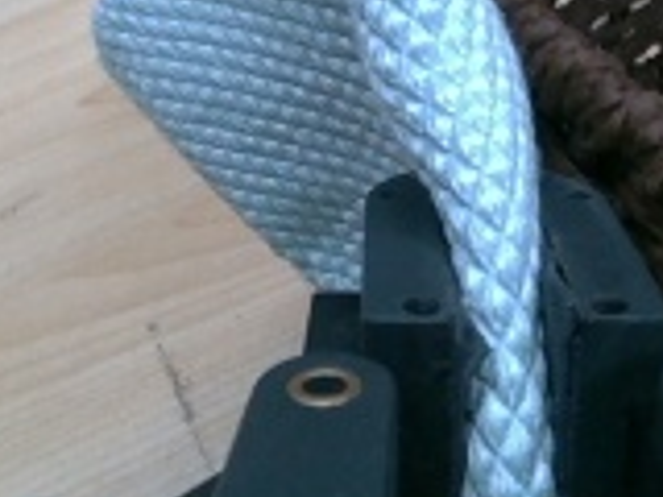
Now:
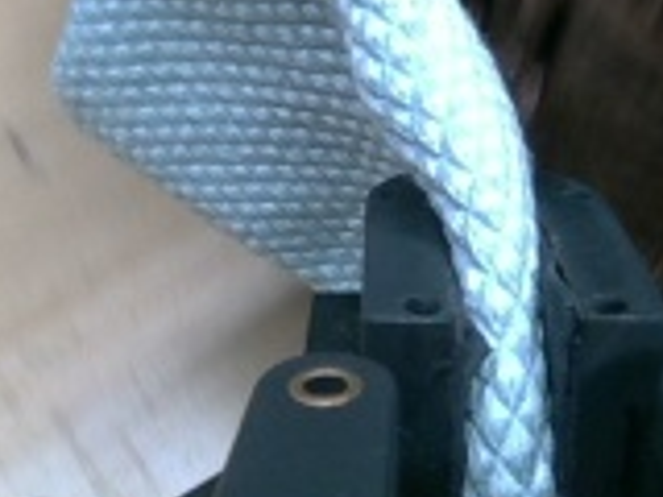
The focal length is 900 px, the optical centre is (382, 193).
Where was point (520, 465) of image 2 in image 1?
moved
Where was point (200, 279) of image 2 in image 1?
out of view
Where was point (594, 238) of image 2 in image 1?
on the gripper
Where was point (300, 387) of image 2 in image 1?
on the gripper
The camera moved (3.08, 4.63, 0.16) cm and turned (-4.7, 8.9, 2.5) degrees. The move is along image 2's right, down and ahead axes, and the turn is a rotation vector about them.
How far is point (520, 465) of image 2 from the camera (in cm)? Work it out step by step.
In image 1: it moved, so can't triangulate
Depth by eye ≈ 7.8 cm
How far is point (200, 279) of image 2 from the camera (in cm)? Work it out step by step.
In image 1: out of view, so can't triangulate
Depth by eye ≈ 19.7 cm
